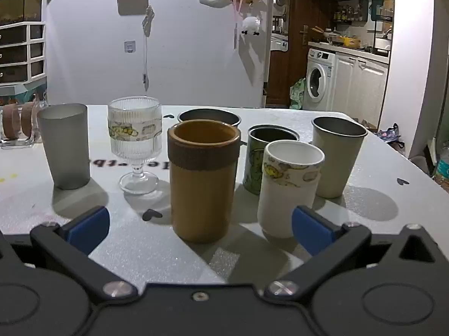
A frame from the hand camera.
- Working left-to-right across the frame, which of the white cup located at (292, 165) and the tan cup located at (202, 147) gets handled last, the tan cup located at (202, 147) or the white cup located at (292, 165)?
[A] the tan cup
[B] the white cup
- B
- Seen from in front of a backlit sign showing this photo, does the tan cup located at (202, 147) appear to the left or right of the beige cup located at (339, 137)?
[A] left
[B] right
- A
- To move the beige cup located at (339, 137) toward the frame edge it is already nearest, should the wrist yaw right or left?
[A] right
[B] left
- B
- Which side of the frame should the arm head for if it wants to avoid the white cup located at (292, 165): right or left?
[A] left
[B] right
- A
